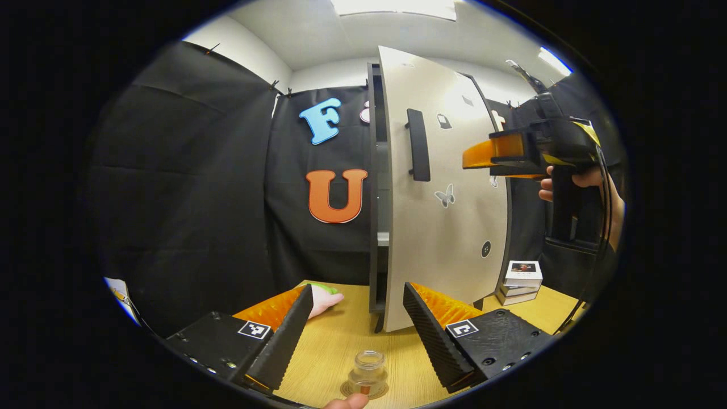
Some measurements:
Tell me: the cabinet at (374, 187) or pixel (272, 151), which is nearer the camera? the cabinet at (374, 187)
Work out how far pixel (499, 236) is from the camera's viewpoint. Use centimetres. 33.0 cm
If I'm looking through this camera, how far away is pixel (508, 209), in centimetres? 34.1 cm
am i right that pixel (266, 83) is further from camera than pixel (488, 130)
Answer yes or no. yes
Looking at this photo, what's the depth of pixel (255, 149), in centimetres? 76.0 cm
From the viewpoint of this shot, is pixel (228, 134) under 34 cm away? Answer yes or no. no
